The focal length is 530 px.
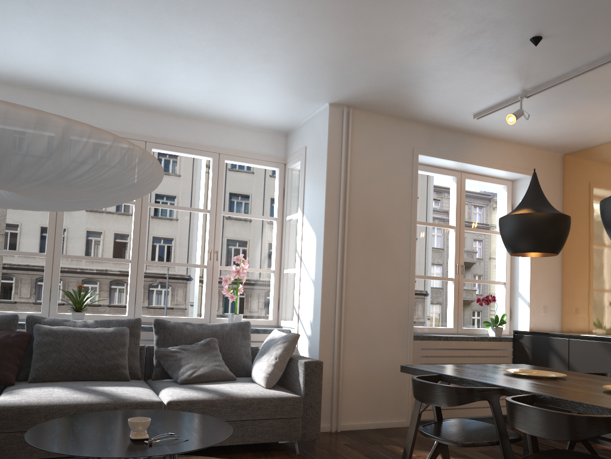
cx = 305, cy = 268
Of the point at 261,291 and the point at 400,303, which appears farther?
the point at 261,291

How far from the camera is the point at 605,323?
514 centimetres

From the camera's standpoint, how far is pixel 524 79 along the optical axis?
12.9 ft

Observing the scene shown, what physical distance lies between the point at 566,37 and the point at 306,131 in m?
2.32

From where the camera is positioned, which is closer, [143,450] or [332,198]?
[143,450]

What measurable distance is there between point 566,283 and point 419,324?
46.9 m

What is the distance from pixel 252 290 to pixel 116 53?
5109cm

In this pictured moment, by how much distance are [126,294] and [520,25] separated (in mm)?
56521

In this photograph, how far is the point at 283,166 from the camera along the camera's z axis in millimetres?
5386

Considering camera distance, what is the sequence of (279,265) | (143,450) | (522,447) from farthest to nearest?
(279,265) > (522,447) > (143,450)

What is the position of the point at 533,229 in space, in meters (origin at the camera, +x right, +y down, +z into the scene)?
(1.33, -0.23, 3.09)

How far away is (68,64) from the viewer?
4012 mm

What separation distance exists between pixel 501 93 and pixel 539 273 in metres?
2.13

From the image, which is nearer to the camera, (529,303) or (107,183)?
(107,183)

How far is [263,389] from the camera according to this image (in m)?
3.78

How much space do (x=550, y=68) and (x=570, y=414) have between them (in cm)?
272

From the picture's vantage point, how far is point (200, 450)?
145 inches

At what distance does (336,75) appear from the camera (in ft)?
13.1

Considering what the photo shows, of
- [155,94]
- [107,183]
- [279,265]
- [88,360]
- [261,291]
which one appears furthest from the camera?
[261,291]

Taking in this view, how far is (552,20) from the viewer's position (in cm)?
313

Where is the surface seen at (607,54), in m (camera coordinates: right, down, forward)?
(2.01, -1.43, 3.51)

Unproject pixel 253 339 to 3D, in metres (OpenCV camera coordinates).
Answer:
(-0.47, 0.64, 4.84)

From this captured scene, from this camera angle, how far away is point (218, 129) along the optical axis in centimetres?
513
